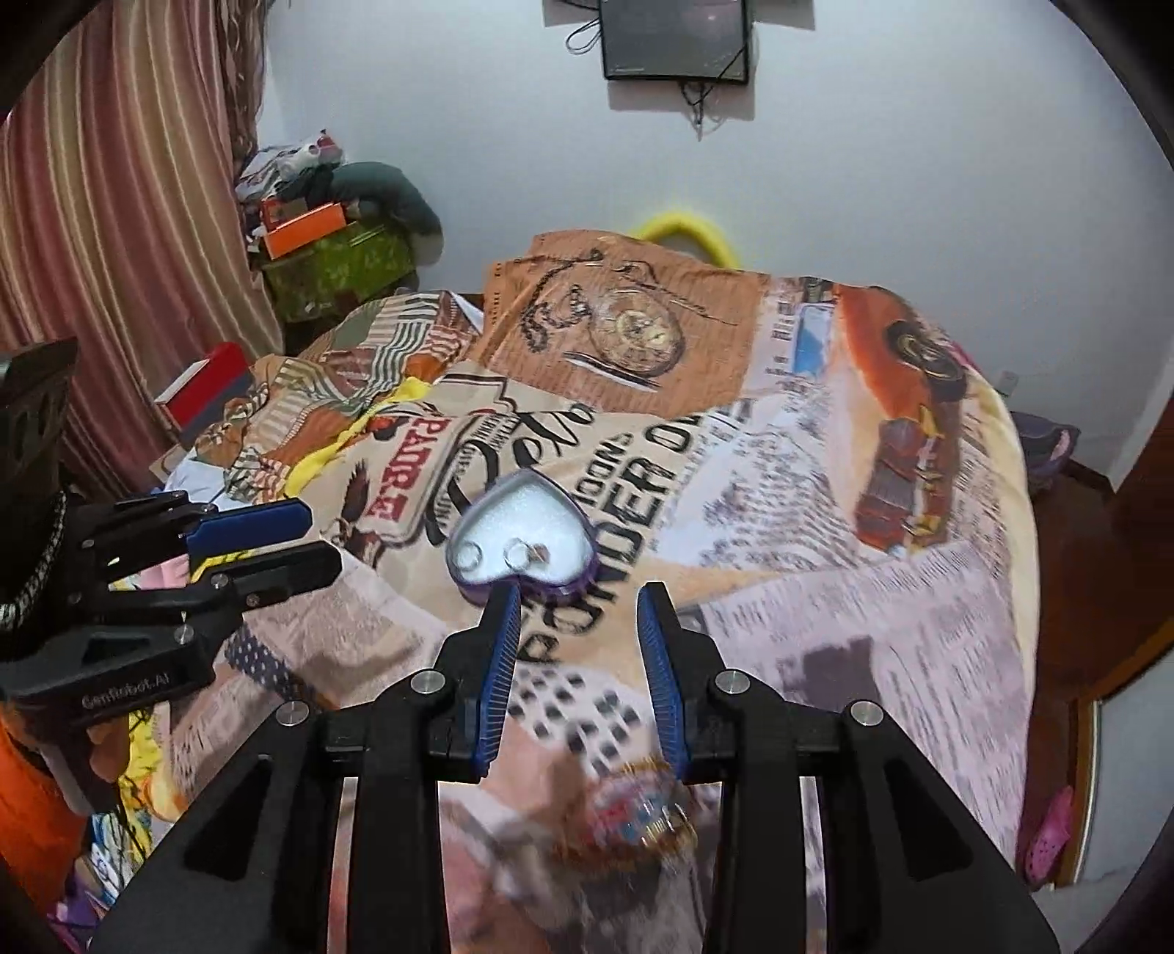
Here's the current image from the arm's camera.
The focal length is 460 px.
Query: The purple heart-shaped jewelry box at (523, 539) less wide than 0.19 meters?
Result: Yes.
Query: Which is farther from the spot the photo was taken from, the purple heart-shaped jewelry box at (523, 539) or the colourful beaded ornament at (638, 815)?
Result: The purple heart-shaped jewelry box.
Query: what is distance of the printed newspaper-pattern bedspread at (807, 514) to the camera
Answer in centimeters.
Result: Its depth is about 29.8 centimeters.
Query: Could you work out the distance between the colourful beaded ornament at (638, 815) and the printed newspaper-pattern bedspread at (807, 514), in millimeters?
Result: Approximately 233 millimeters.
